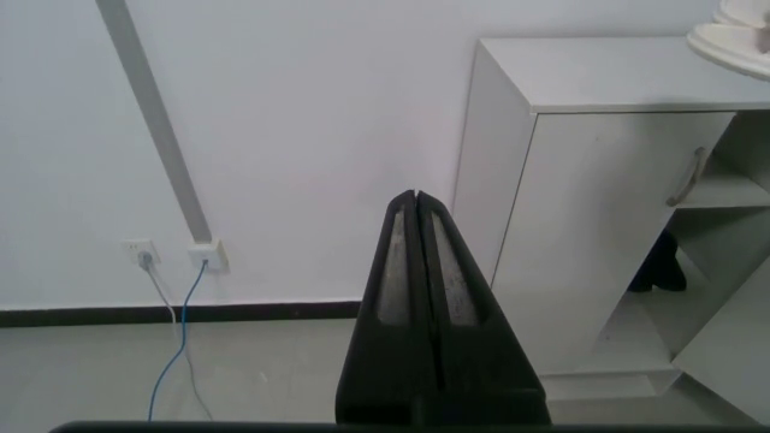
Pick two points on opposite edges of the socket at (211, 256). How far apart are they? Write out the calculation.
Actual span ~ 7.9 cm
Edges: (193, 261), (224, 253)
Span in the image = sqrt((224 - 193)**2 + (261 - 253)**2) = 32 px
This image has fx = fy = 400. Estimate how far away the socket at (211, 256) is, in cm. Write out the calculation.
Depth = focal length * actual span / span in the image = 400 * 7.9 / 32 = 98.8 cm
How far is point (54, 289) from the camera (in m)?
1.022
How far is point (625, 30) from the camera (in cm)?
67.0
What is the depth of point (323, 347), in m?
1.082
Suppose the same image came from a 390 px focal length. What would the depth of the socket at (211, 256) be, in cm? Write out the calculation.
Depth = focal length * actual span / span in the image = 390 * 7.9 / 32 = 96.3 cm
